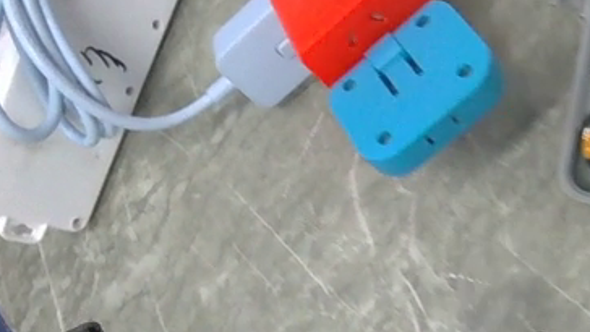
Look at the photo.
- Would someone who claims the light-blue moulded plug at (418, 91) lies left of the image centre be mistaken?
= yes
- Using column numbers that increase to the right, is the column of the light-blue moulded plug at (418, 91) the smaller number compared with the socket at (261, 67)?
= no
